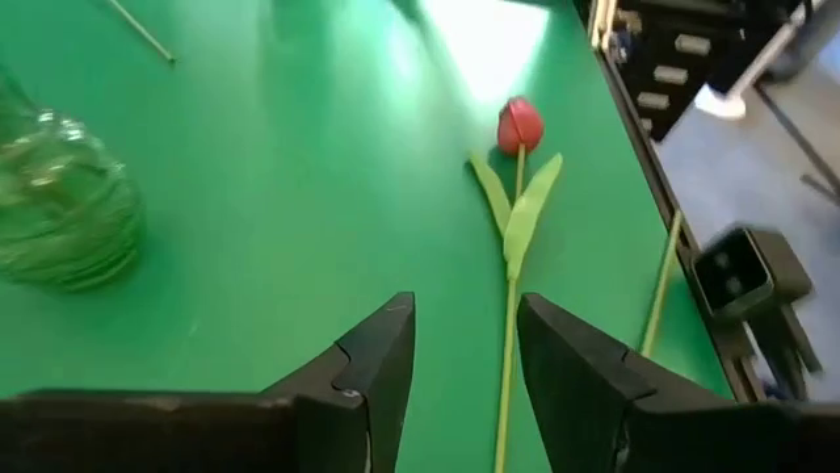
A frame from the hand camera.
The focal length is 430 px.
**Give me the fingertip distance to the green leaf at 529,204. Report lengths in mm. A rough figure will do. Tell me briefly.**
Around 187 millimetres, I'd say.

